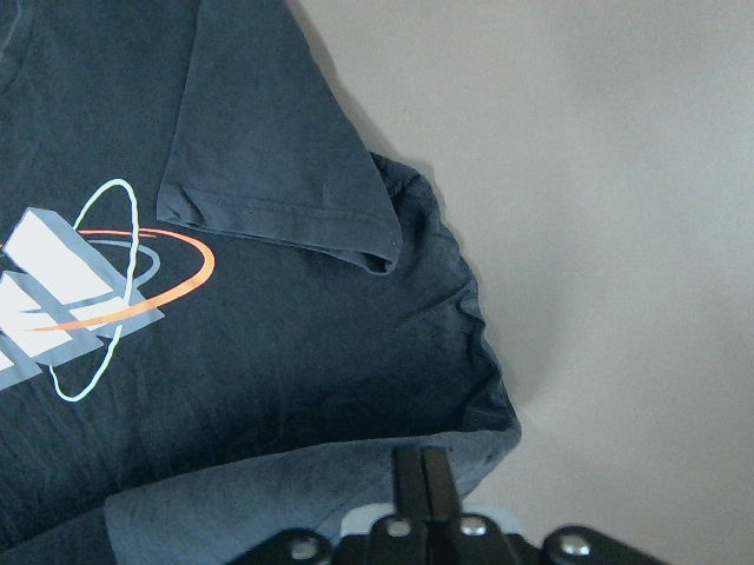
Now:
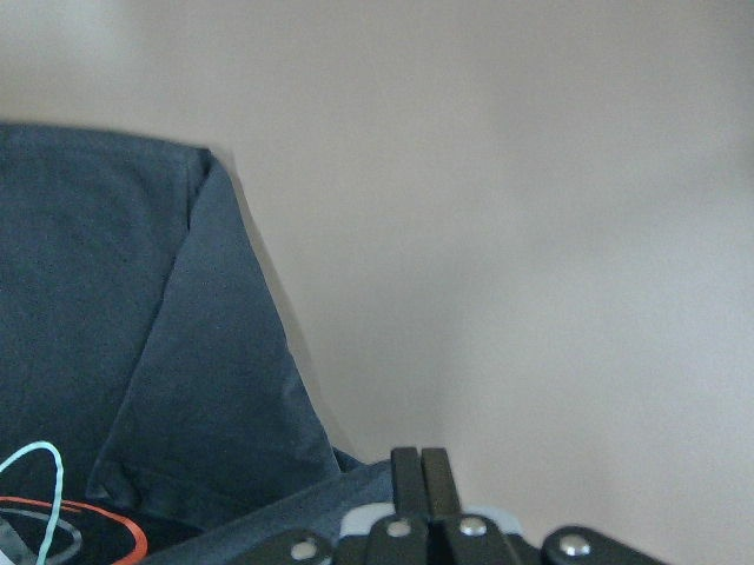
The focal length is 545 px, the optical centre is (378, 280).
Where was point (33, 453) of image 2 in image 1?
[110, 190]
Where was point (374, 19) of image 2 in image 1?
out of view
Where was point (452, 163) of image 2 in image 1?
out of view
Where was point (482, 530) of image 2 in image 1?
on the gripper
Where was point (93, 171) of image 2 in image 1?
out of view
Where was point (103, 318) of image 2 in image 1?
[148, 66]
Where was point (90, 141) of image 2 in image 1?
out of view
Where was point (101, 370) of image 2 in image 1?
[153, 110]
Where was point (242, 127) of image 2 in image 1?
out of view
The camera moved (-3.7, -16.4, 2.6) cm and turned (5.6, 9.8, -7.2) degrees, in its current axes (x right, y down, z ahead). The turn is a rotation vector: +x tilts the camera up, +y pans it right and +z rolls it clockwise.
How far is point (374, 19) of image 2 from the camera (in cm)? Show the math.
Same point in image 1: out of view, so can't triangulate
Depth ≈ 37.8 cm
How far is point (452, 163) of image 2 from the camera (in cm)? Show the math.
Same point in image 1: out of view, so can't triangulate
Depth ≈ 37.4 cm
